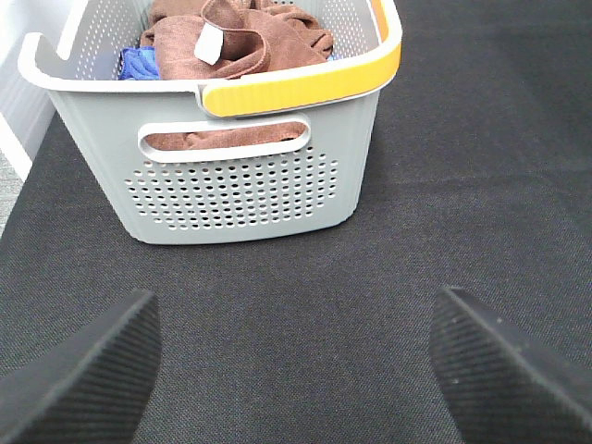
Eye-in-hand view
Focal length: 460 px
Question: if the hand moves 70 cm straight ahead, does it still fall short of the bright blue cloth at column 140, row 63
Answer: no

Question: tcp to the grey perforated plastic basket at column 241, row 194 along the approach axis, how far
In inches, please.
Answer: Approximately 9.8 in.

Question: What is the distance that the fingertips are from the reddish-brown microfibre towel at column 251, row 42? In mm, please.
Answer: The reddish-brown microfibre towel at column 251, row 42 is 375 mm away.

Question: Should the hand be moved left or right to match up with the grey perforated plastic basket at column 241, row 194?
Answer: Easy: left.

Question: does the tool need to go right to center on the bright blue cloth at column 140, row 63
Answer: no

